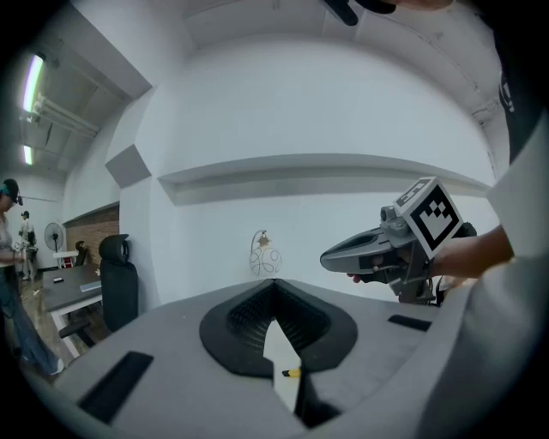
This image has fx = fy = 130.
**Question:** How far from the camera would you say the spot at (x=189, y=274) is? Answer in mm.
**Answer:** 693 mm.

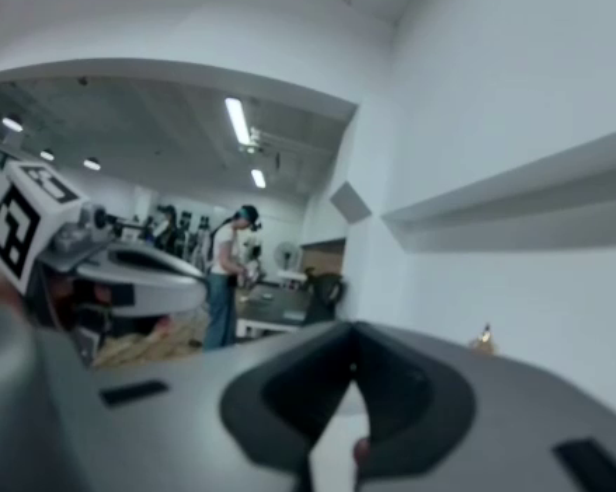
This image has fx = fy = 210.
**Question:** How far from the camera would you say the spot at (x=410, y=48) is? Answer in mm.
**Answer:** 735 mm.

